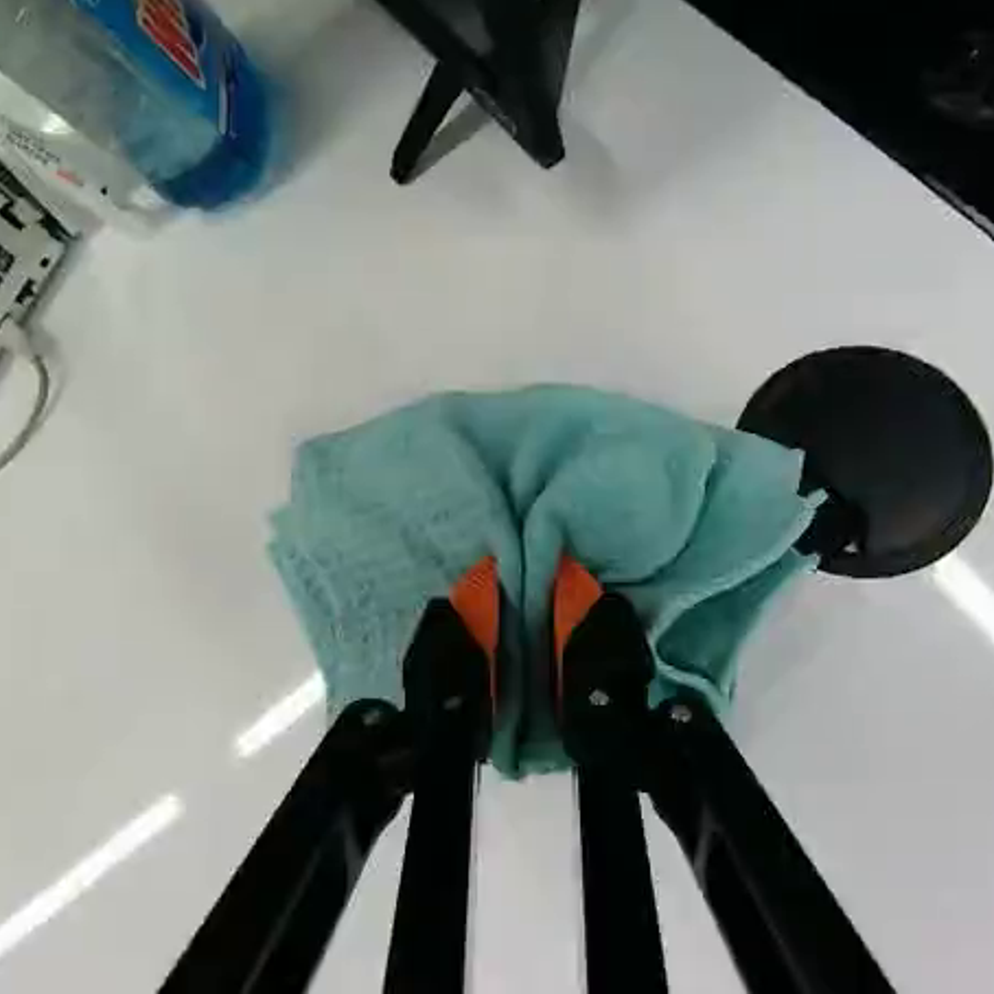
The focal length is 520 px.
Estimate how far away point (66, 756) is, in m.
0.257
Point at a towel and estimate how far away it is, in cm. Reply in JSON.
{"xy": [644, 480], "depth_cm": 15.8}
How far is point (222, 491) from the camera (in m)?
0.258
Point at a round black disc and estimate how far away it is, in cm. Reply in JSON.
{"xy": [874, 463], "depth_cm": 19.5}
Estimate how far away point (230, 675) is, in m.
0.243
